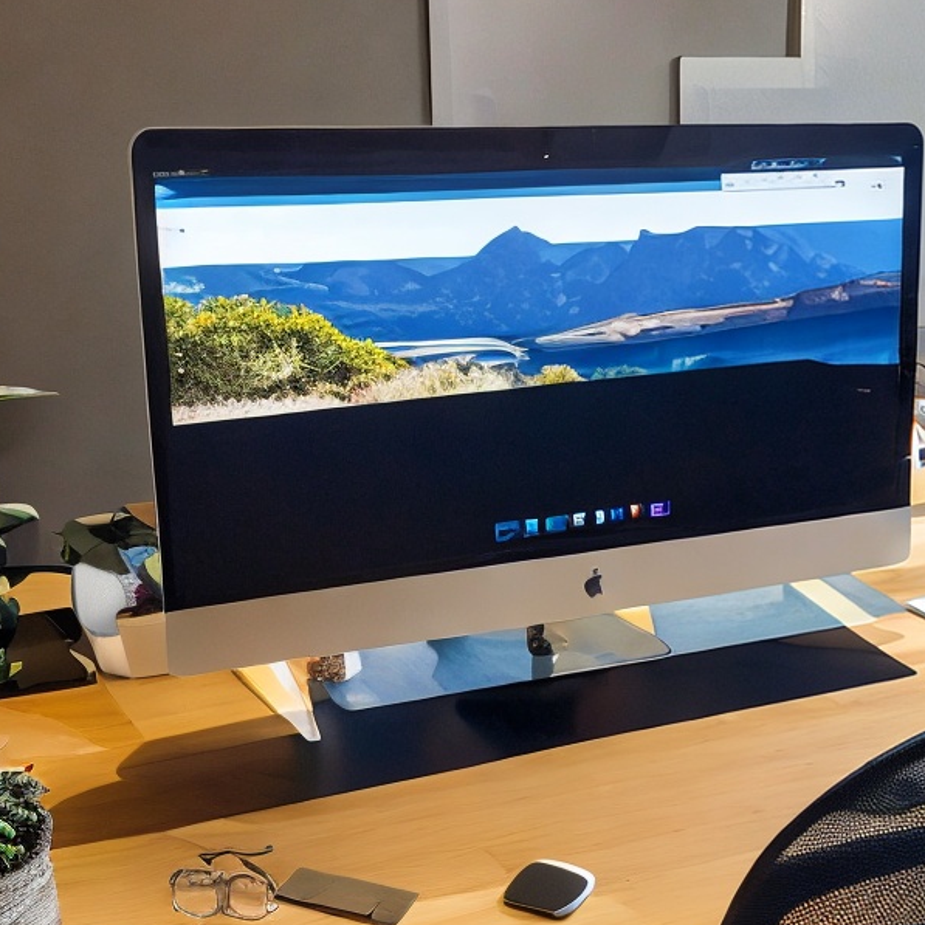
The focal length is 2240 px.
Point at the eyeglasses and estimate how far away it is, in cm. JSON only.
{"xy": [225, 888], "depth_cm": 164.4}
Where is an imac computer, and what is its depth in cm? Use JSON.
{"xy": [519, 372], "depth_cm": 186.9}
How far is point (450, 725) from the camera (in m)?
1.89
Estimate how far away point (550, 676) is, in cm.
197.0
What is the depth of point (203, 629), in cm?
181.0
